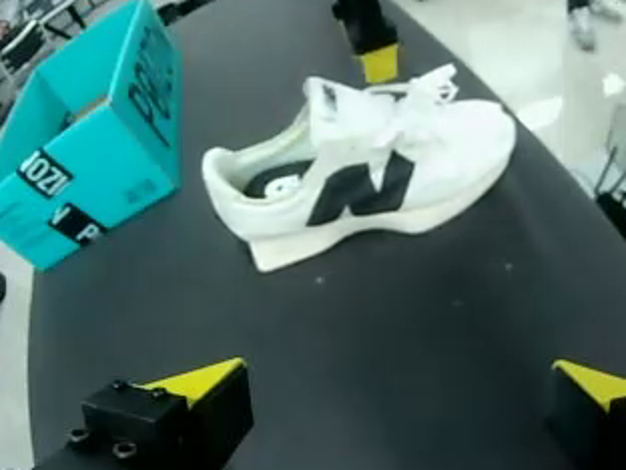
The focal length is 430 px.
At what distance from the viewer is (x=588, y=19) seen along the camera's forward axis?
147.1 centimetres

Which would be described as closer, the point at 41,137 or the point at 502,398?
the point at 502,398

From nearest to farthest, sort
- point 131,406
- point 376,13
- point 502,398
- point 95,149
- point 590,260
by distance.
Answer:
point 131,406 < point 376,13 < point 502,398 < point 590,260 < point 95,149

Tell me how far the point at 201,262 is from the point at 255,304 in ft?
0.304

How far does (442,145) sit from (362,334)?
179 mm

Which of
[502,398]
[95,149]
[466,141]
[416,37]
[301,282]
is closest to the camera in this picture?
[502,398]

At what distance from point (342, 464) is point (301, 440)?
39 millimetres

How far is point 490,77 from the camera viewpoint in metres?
1.524

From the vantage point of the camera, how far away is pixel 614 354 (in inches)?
10.30

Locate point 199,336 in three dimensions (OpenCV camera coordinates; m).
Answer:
(-0.116, 0.101, 0.408)

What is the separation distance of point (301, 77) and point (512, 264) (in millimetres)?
402

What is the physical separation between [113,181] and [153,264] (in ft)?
0.379

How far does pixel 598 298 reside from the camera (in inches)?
11.40

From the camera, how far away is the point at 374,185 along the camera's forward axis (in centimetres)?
35.4

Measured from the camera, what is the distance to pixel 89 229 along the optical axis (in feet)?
1.748

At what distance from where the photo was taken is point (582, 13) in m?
1.467

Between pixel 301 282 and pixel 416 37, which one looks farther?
pixel 416 37

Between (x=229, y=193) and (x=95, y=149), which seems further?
(x=95, y=149)

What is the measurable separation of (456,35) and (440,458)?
6.293ft

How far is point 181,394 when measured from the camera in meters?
0.085

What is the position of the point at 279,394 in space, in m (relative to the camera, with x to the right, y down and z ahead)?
(-0.033, 0.137, 0.349)

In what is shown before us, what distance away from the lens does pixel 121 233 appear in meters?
0.535

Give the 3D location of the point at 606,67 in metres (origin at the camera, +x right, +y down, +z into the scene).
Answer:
(1.203, -0.703, 1.355)
